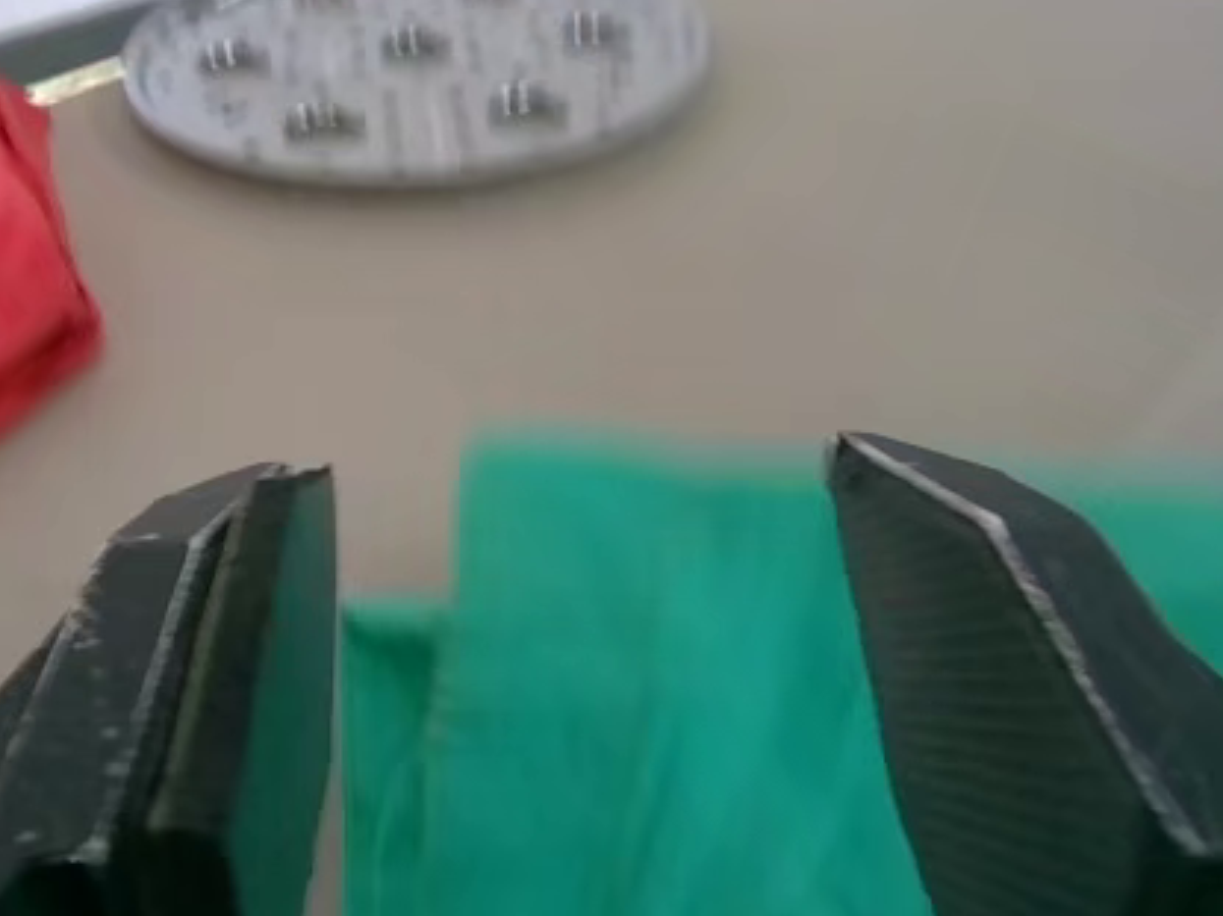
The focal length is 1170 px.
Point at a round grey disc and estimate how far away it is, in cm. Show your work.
Pixel: (431, 63)
Edges: (125, 60), (708, 60)
Size in pixels = 708 − 125 = 583 px
Actual size ≈ 22.6 cm
Distance from the camera = focal length × actual size ÷ size in pixels = 1170 × 22.6 ÷ 583 = 45.4 cm
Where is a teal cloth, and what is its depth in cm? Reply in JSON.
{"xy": [640, 911], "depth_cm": 17.2}
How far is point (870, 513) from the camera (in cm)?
9.1
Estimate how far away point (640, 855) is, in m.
0.178
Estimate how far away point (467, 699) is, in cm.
20.2
